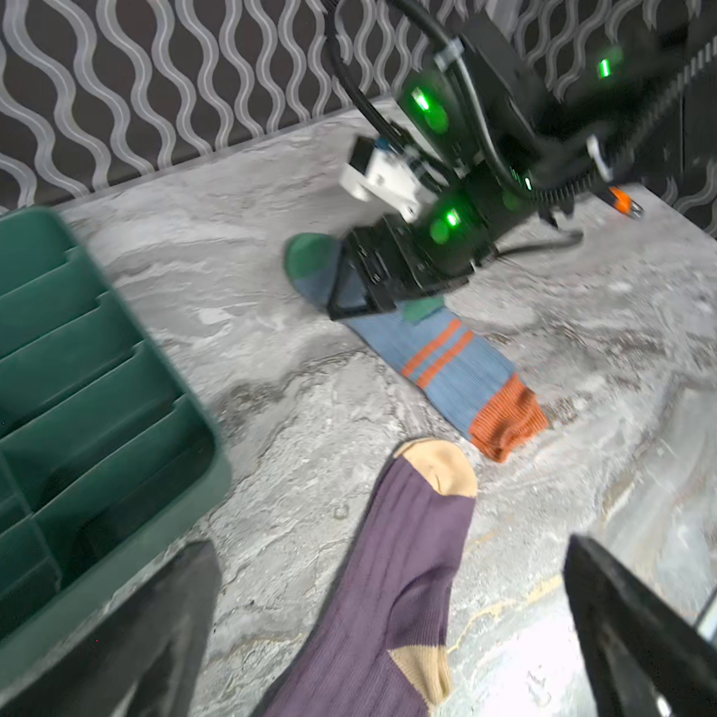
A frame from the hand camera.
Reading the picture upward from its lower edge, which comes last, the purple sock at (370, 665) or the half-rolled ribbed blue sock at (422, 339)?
the half-rolled ribbed blue sock
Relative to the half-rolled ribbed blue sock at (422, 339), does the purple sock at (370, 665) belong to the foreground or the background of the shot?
the foreground
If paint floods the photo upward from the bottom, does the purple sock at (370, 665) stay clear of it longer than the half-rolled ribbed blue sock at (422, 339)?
no
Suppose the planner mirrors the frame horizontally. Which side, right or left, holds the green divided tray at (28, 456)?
right
